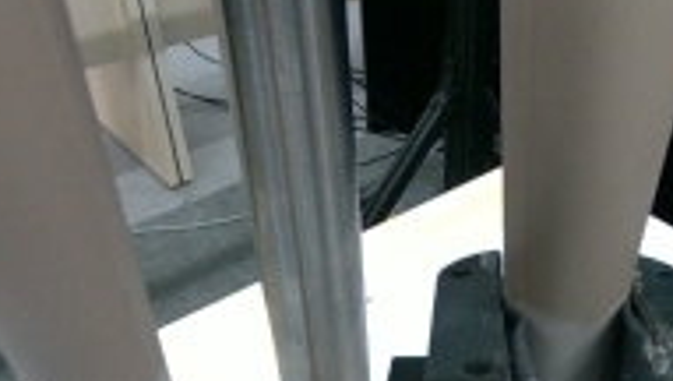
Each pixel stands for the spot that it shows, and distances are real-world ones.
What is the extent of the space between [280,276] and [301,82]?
1.44 inches

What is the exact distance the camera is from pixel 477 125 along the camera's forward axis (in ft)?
5.326

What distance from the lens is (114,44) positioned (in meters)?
1.754

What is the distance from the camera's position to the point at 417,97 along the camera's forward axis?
1.700 m

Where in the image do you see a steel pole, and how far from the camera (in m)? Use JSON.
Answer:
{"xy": [283, 104], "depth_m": 0.119}

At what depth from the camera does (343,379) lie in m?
0.149

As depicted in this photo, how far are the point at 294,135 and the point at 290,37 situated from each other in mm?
15

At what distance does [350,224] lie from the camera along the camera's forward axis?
134 millimetres

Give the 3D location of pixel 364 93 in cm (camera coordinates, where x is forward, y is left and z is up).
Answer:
(180.8, -7.3, 22.0)

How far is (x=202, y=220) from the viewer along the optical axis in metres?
1.858

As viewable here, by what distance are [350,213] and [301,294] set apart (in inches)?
0.68

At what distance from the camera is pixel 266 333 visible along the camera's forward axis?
20.67 inches

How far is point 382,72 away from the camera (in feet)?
5.486

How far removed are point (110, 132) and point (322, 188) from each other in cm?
219.6

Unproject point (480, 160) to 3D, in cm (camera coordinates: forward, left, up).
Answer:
(167.0, -32.0, 6.6)

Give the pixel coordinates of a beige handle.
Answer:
[593,104]
